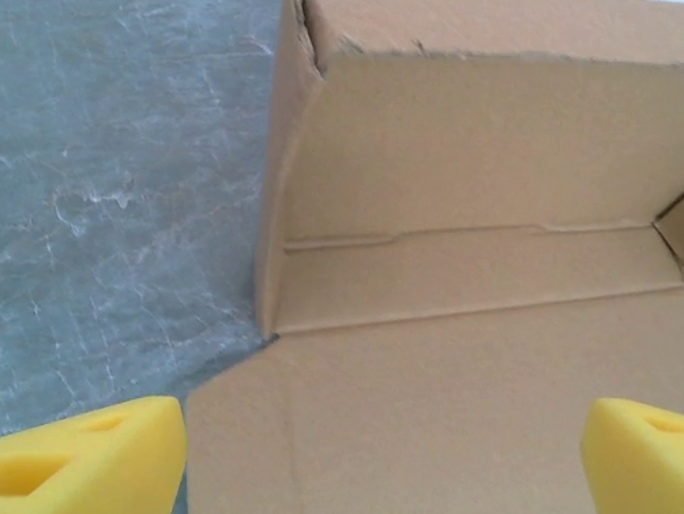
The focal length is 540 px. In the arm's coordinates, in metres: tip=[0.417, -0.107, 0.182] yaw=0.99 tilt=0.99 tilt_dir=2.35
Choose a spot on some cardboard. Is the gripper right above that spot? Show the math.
Cardboard: at (489, 152)
Where the gripper would land: (270, 482)
Offset right in the image ≈ 0.080 m
Offset up in the image ≈ 0.137 m
Image right, in the arm's axes = (cos(yaw), sin(yaw)) = (cos(0.99), sin(0.99)) = (0.549, 0.836)
Image up, in the arm's axes = (-sin(yaw), cos(yaw)) = (-0.836, 0.549)
Move = offset right × image right + offset up × image up = 0.080 × (0.549, 0.836) + 0.137 × (-0.836, 0.549) = (-0.071, 0.142) m
Target = tip + move = (0.417, -0.107) + (-0.071, 0.142) = (0.346, 0.035) m
Length of the move = √((-0.071)² + 0.142²) = 0.159 m
Lined up (within 0.02 m)? 0.159 ≥ 0.02, so no
